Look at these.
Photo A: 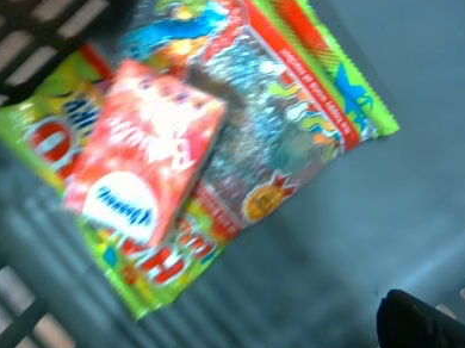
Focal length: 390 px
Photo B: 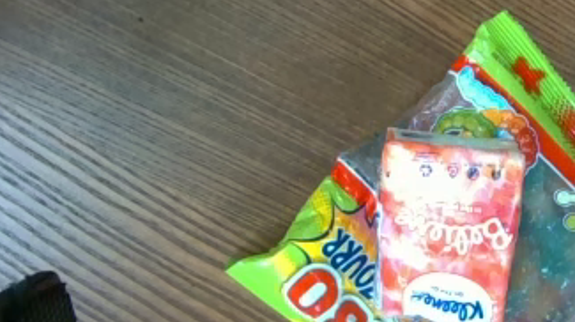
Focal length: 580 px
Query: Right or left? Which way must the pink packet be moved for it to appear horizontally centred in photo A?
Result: right
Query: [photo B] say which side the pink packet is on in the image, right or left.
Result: right
